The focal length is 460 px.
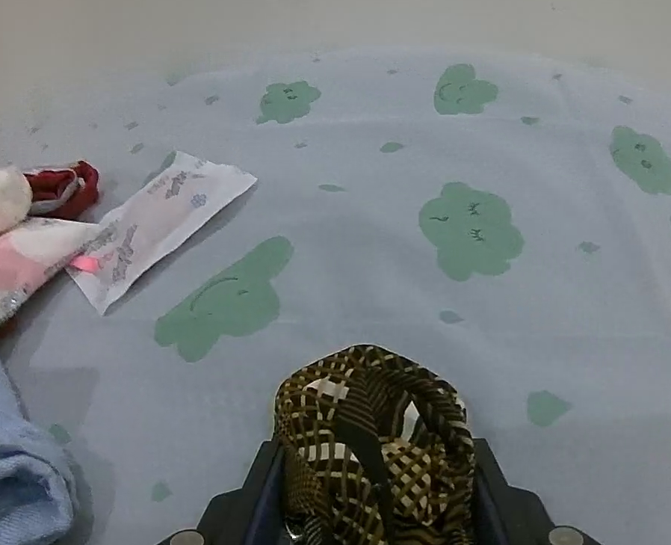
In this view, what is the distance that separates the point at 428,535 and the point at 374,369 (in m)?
0.049

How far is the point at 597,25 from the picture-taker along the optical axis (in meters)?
0.289

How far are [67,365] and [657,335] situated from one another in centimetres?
23.5

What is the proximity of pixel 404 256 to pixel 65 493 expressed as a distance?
150 mm

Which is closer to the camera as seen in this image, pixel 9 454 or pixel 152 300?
pixel 9 454

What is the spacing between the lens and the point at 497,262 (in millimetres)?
173

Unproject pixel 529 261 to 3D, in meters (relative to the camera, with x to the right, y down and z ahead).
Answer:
(0.076, -0.006, 0.171)

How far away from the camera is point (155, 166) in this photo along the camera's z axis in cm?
29.2

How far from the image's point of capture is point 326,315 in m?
0.166

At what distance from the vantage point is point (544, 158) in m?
0.226

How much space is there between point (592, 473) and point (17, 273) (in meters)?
0.249

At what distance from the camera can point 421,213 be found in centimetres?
20.3

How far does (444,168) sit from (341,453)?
0.561 ft

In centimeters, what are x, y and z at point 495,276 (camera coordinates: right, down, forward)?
(6.0, 0.1, 16.8)

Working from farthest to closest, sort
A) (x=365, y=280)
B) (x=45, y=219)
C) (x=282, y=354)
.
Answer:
(x=45, y=219)
(x=365, y=280)
(x=282, y=354)

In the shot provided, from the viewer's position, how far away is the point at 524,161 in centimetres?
22.5

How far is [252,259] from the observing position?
0.649 feet

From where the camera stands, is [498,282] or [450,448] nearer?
[450,448]

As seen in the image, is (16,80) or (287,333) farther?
(16,80)

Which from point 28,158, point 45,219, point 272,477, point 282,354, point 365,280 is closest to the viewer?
point 272,477

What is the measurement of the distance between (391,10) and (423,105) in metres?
0.117

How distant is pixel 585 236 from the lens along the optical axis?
177 mm

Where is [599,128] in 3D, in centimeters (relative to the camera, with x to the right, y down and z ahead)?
(16.1, -9.5, 24.3)
